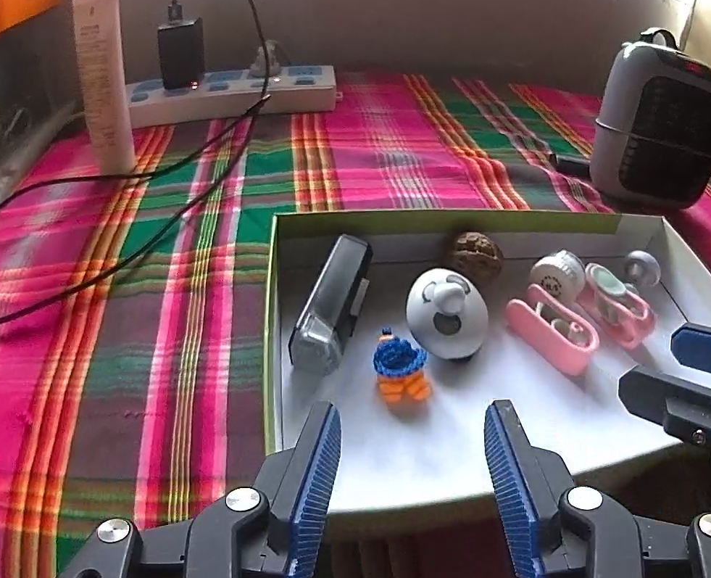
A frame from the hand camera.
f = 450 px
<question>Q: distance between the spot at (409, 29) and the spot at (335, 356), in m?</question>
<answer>0.489m</answer>
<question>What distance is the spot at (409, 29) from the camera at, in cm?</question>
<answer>50.0cm</answer>
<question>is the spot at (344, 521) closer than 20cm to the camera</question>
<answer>yep</answer>
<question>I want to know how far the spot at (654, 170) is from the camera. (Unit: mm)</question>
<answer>280mm</answer>
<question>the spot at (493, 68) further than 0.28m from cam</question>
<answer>yep</answer>
